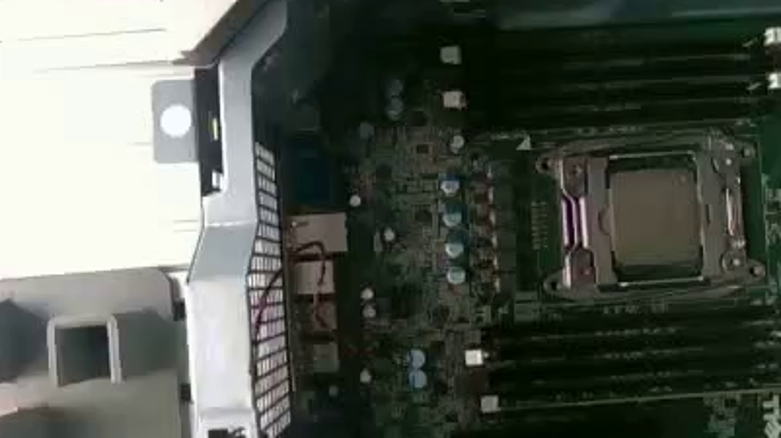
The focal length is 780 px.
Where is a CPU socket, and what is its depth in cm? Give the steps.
Position in the image: (649, 207)
Endpoints: (561, 220), (740, 208)
Size in the image = √((740 − 561)² + (220 − 208)²) = 179 px
Physical size ≈ 8.3 cm
Depth = focal length × physical size / size in the image = 780 × 8.3 / 179 = 36.2 cm
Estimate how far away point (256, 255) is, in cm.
22.5
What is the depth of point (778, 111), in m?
0.363
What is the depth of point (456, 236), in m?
0.355
